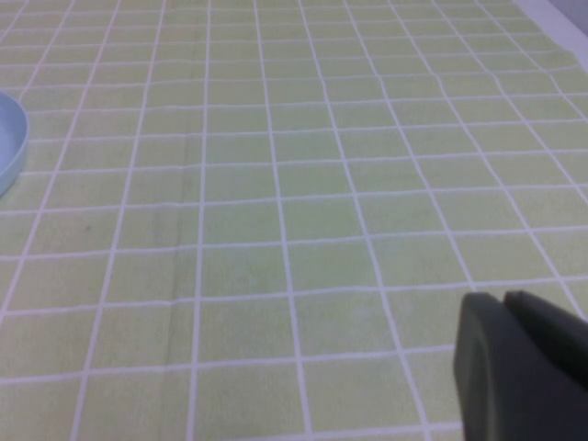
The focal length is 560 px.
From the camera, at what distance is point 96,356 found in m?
0.274

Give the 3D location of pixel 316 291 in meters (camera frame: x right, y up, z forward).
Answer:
(0.013, -0.033, 0.308)

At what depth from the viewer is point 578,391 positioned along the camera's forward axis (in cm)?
8.1

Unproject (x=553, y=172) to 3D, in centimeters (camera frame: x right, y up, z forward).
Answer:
(18.5, 4.3, 39.8)

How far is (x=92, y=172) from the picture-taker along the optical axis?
15.34 inches

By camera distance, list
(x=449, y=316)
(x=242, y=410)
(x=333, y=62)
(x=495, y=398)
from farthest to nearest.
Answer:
1. (x=333, y=62)
2. (x=449, y=316)
3. (x=242, y=410)
4. (x=495, y=398)

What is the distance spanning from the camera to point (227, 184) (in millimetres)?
382

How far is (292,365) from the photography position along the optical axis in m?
0.271

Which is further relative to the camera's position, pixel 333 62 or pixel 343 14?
pixel 343 14

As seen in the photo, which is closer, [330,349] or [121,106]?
[330,349]

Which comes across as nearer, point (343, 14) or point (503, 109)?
point (503, 109)

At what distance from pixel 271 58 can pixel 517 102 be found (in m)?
0.226

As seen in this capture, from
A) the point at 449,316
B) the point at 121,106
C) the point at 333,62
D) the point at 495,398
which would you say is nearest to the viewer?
the point at 495,398

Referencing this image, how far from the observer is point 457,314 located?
0.975 ft

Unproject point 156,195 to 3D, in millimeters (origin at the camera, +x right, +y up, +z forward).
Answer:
(-90, 25, 371)

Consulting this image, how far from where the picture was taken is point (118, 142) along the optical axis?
0.419 m

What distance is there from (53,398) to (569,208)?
0.323 m

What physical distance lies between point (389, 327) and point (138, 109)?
0.932ft

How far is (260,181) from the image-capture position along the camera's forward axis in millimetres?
385

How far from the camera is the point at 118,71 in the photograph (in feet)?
1.670

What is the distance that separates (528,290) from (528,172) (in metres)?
0.119

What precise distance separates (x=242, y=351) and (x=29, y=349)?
104mm

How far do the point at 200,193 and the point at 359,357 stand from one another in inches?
6.39
